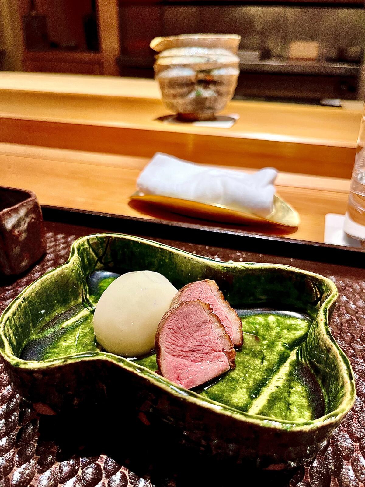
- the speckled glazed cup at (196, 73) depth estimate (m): 0.61
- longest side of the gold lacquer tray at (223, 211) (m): 0.17
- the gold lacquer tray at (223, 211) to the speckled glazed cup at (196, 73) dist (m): 0.18
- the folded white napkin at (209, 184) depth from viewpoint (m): 0.53
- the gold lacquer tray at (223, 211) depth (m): 0.52
